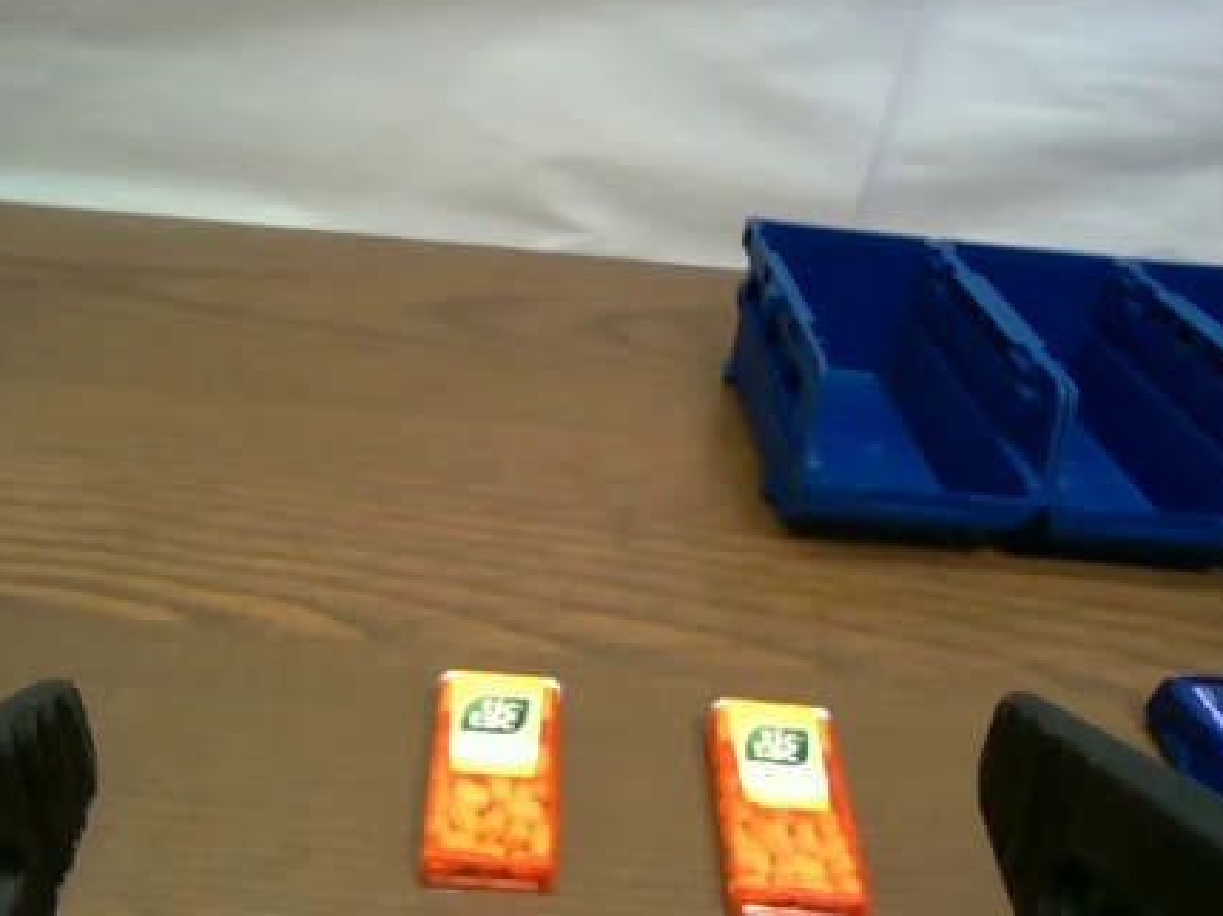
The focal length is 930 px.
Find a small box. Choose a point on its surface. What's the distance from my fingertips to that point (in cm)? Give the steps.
Where the fingertips would meet: at (519, 747), depth ≈ 9.6 cm
Small box: at (490, 797), depth ≈ 25.8 cm
Forward = object depth − fingertip depth = 25.8 − 9.6 = 16.2 cm
Right of the fingertips ≈ -0.8 cm
Down from the fingertips ≈ 7.4 cm
Distance = √(forward² + right² + down²) = √(16.2² + (-0.8)² + 7.4²) = 17.8 cm
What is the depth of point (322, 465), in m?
0.400
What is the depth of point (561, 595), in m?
0.346
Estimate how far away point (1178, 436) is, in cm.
40.9
